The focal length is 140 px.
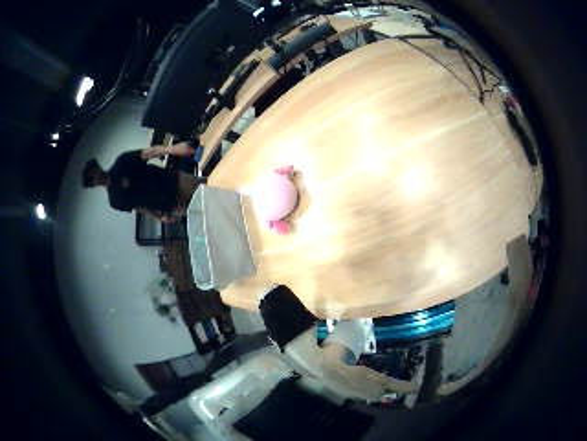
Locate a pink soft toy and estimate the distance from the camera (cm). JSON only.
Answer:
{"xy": [277, 197], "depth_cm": 31.0}

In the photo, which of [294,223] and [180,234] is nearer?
[294,223]

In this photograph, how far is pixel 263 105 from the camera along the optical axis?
0.92m

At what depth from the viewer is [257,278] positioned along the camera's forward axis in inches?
18.09

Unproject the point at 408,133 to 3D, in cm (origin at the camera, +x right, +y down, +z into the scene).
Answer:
(24.0, -17.3, 20.2)

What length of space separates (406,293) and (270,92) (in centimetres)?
140.3

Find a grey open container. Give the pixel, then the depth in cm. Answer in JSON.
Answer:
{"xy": [219, 237], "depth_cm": 39.6}

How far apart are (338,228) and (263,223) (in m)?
0.25

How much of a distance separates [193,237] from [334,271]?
0.57 meters

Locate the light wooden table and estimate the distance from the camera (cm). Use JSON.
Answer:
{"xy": [404, 182], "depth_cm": 21.6}

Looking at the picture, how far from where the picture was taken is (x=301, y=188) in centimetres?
36.0

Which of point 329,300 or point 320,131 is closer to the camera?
point 329,300

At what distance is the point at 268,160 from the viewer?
442 mm

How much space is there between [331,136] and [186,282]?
8.245 feet

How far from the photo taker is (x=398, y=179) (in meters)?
0.22

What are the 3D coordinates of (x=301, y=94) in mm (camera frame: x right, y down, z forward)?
(33, -411, 369)

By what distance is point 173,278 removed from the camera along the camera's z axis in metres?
1.56

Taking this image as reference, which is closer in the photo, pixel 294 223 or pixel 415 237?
pixel 415 237

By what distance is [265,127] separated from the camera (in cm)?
46.7

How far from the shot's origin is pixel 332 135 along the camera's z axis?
30.8 centimetres
